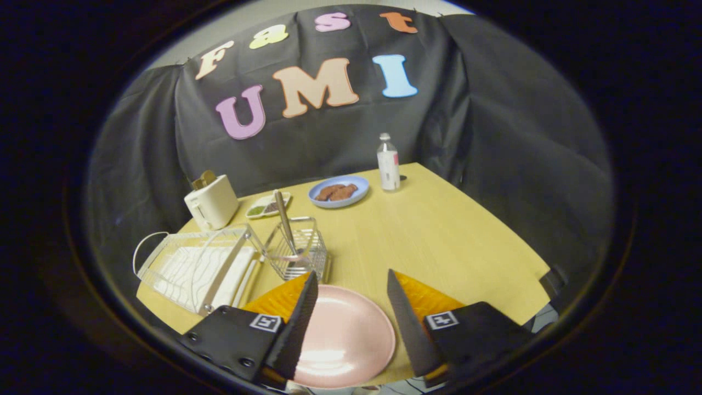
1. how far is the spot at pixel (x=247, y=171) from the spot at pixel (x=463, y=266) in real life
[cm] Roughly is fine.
About 99 cm.
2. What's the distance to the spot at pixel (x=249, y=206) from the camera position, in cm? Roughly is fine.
The spot at pixel (x=249, y=206) sits about 66 cm away.
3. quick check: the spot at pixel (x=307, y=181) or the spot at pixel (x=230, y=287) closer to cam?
Looks like the spot at pixel (x=230, y=287).
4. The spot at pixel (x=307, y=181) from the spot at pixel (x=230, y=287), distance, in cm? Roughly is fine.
Close to 70 cm.
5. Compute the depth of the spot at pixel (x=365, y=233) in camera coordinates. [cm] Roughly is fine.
Maybe 40 cm.
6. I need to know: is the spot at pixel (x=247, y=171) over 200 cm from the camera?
no
